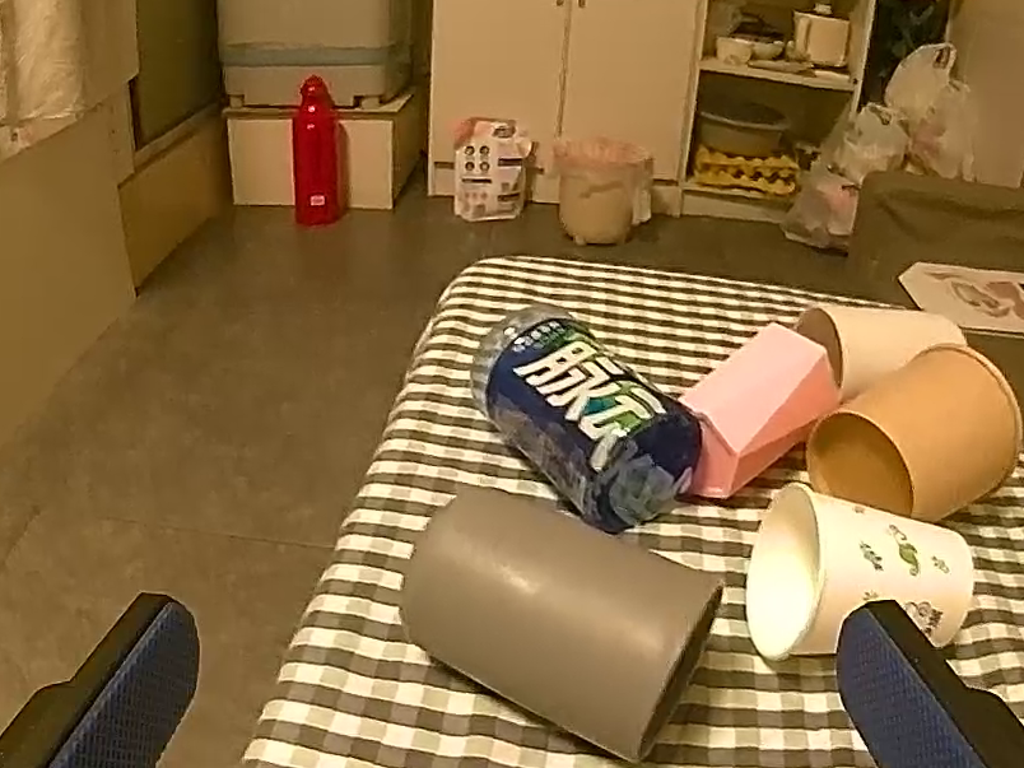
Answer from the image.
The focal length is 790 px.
### If someone at the camera is told to take the leftmost of the two, which do they pick, the brown paper cup at x=921, y=428 or the grey cup at x=561, y=622?
The grey cup

### Which direction should a lid resting on the pink cup at x=758, y=415 be shifted in the image to cover the brown paper cup at x=921, y=428 instead, left or right?
Right

### Pushed sideways the long way to the frame's border, which border does the plain white cup at x=883, y=339 hit, right or left?
Left

### Hooking the pink cup at x=758, y=415 and towing it rightward across the picture would take it which way, away from the centre or toward the centre?
Away from the centre

### Which of the grey cup at x=561, y=622 or the plain white cup at x=883, y=339 sits with a smaller gap to the image's lower border?
The grey cup

